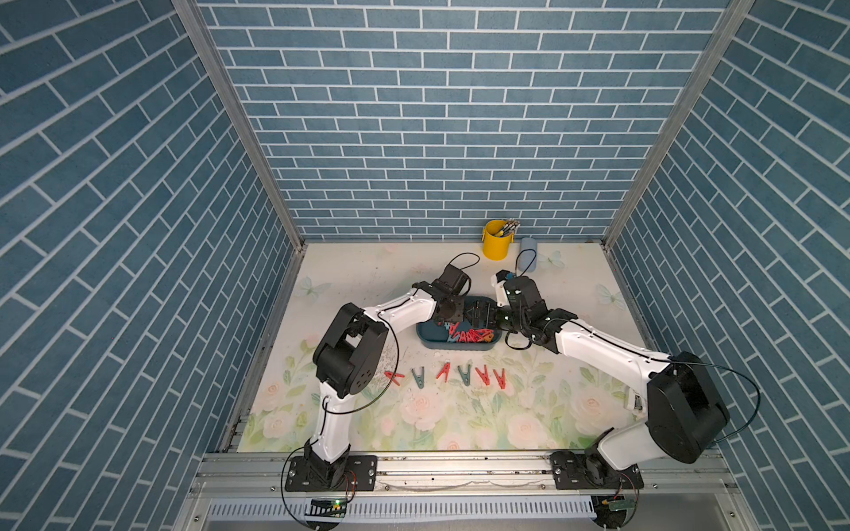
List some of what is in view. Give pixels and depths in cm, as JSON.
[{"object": "pens in yellow cup", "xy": [509, 228], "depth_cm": 105.4}, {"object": "aluminium front rail", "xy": [215, 475], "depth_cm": 76.1}, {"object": "yellow pen cup", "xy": [496, 246], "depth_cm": 114.8}]
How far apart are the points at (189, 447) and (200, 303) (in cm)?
31.9
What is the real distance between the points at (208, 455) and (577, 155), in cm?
128.0
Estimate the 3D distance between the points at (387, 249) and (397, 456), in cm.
68.8
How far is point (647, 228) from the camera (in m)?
1.051
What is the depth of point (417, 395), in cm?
87.1
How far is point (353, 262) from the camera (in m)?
1.188
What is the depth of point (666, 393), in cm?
43.4
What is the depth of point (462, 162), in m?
1.012
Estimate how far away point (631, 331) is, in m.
1.008
